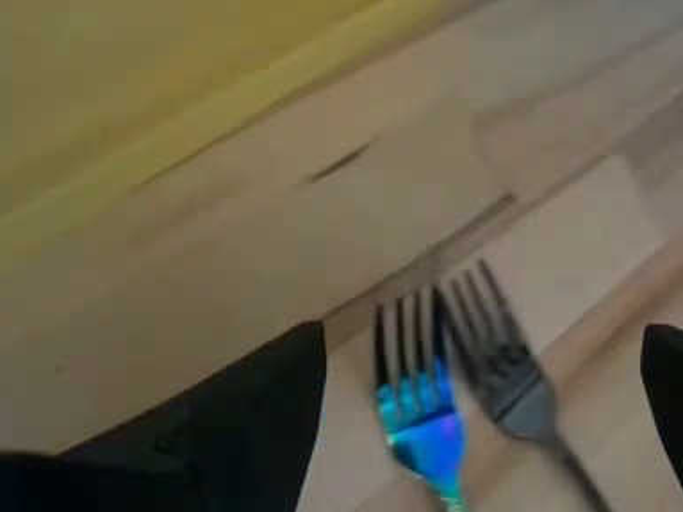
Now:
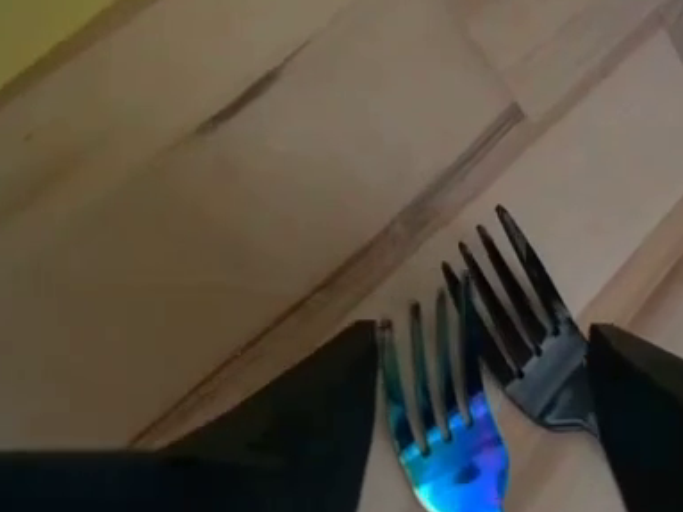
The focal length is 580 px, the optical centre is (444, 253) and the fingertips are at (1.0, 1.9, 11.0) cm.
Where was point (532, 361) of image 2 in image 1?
[496, 379]
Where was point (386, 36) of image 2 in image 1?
[428, 138]
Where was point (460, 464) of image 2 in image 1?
[428, 422]
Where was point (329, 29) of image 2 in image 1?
[390, 131]
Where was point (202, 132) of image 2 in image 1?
[306, 183]
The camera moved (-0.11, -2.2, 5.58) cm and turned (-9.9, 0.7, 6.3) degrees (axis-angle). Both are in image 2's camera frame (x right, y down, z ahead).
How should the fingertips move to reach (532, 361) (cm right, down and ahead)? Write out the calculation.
Same point in image 1: (496, 379)
Lens distortion: small
With the camera's turn undone = (496, 379) rotated by (9.9, -0.7, -6.3) degrees = (496, 271)
Disparity in y = 271 − 361 = -90 px
Pixels from centre = 271 − 253 = 18 px
Depth = (focal length × move down − pixels from centre × move ahead) ÷ disparity = (580 × (-2.2) − 18 × 5.58) ÷ (-90) = (-1276 − 100.44) ÷ (-90) = -1376.44 ÷ (-90) = 15.3 cm
Right of the camera = (x − centre x) × depth ÷ focal length = (532 − 444) × 15.3 ÷ 580 = 2.3 cm
Down from the camera = (y − centre y) × depth ÷ focal length = (361 − 253) × 15.3 ÷ 580 = 2.8 cm
Offset = (right, down, depth) − fingertips = (2.3, 2.8, 15.3) − (1.0, 1.9, 11.0) = (1.3, 0.9, 4.3) cm
Between the fingers? no
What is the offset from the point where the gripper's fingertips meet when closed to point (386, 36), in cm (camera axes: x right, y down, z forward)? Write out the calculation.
Same point in image 1: (428, 138)
Lens distortion: small
With the camera's turn undone = (428, 138) rotated by (9.9, -0.7, -6.3) degrees = (401, 32)
Disparity in x = 401 − 386 = 15 px
Pixels from centre = 401 − 444 = -43 px
Depth = (focal length × move right − pixels from centre × move ahead) ÷ disparity = (580 × (-0.11) − (-43) × 5.58) ÷ 15 = (-63.8 − (-239.94)) ÷ 15 = 176.14 ÷ 15 = 11.7 cm
Right of the camera = (x − centre x) × depth ÷ focal length = (386 − 444) × 11.7 ÷ 580 = -1.2 cm
Down from the camera = (y − centre y) × depth ÷ focal length = (36 − 253) × 11.7 ÷ 580 = -4.4 cm
Offset = (right, down, depth) − fingertips = (-1.2, -4.4, 11.7) − (1.0, 1.9, 11.0) = (-2.2, -6.3, 0.7) cm
Between the fingers? no
